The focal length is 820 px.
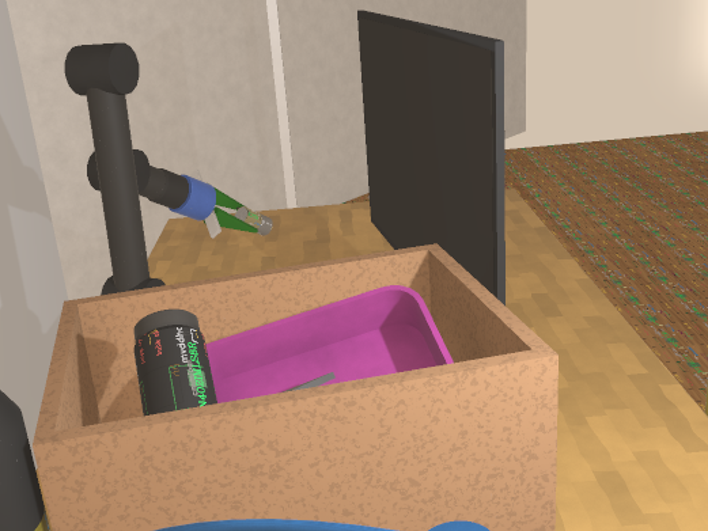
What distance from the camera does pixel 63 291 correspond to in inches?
70.34

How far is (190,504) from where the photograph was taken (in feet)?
1.92

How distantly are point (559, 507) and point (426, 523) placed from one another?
0.689ft

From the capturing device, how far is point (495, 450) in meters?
0.63

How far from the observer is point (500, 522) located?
659 mm

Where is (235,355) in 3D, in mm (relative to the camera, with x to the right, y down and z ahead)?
(-112, 84, 763)

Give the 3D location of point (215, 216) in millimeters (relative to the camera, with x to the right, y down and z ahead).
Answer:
(-219, -77, 1271)

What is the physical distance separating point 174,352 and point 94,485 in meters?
0.13

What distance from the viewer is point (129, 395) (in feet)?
2.66

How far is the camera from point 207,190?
1.26 metres

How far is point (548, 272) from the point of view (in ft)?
4.37

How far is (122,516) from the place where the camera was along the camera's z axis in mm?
575

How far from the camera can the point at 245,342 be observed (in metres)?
0.76

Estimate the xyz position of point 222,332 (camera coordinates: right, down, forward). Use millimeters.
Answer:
(-133, 67, 813)
